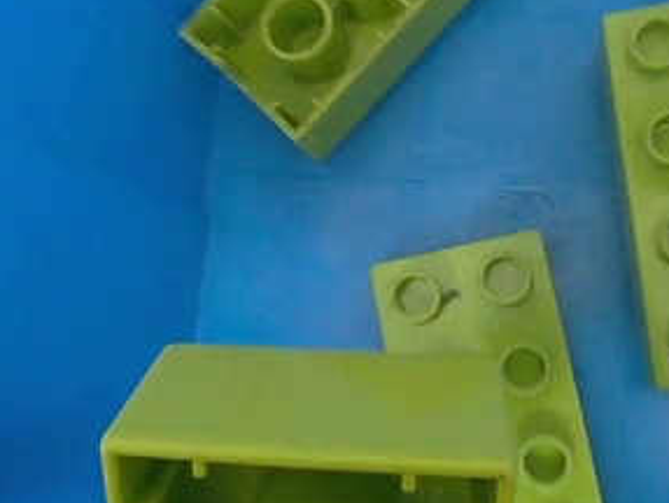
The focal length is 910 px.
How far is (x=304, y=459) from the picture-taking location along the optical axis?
0.066m

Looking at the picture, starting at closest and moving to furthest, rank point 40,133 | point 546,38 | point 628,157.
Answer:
point 40,133 → point 628,157 → point 546,38

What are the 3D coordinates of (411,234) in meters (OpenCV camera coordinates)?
(0.015, -0.003, 0.177)

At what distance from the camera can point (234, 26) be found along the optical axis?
170 millimetres

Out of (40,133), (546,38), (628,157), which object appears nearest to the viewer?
(40,133)

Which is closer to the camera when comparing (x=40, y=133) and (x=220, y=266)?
(x=40, y=133)

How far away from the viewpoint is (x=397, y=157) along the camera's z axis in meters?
0.179

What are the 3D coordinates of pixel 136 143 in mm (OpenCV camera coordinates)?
(-35, -19, 159)

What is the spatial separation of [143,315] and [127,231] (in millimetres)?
17

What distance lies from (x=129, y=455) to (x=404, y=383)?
0.076ft

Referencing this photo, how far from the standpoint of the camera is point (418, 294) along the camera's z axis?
0.164 m

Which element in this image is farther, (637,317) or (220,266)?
(220,266)

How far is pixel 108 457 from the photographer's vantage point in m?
0.067

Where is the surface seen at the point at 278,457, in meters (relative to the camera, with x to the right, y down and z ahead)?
(-0.004, 0.015, 0.066)

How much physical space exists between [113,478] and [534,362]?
0.104 metres

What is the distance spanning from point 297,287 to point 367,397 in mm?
107

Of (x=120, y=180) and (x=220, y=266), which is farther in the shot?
(x=220, y=266)

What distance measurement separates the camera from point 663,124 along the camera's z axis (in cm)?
15.2

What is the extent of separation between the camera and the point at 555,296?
6.26 inches

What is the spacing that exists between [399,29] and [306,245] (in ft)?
0.151

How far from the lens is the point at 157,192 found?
0.550 ft

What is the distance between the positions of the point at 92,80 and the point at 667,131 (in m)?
0.094

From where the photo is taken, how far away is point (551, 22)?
17.6 cm
